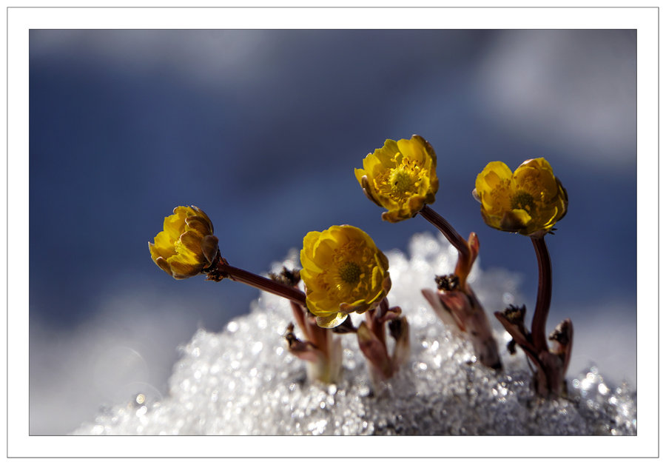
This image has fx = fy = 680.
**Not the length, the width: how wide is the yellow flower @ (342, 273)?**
The yellow flower @ (342, 273) is roughly 25 millimeters across.

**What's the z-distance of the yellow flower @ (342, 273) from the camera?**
In this image, the depth of the yellow flower @ (342, 273) is roughly 181 millimeters.

